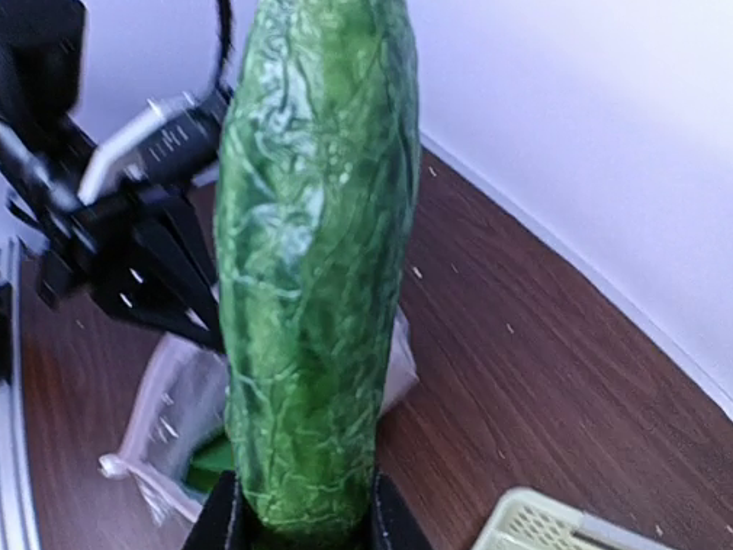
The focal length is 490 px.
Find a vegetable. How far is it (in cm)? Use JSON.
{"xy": [321, 135], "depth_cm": 5.6}
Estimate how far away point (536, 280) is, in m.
0.568
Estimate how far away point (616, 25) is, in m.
0.410
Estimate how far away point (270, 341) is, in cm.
6.1
